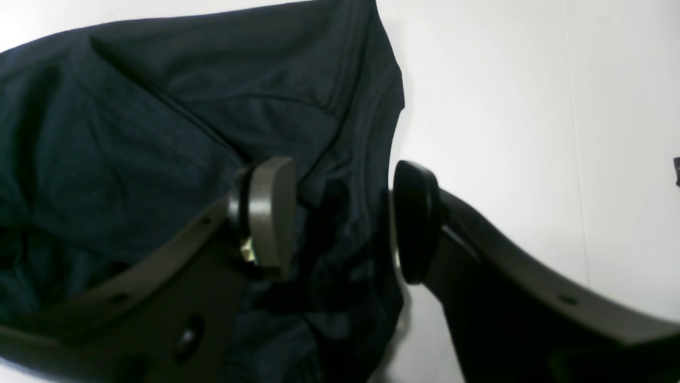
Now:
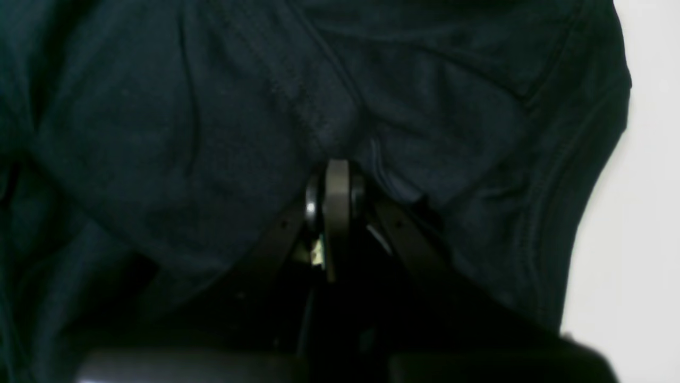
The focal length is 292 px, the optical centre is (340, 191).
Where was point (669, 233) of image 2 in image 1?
[401, 156]
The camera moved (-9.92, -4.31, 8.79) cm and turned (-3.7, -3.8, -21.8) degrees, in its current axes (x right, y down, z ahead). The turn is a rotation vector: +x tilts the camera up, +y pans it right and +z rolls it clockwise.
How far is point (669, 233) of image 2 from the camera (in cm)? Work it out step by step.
Match in image 1: (401, 156)
Lens distortion: too large to triangulate
Estimated depth ≈ 15.3 cm
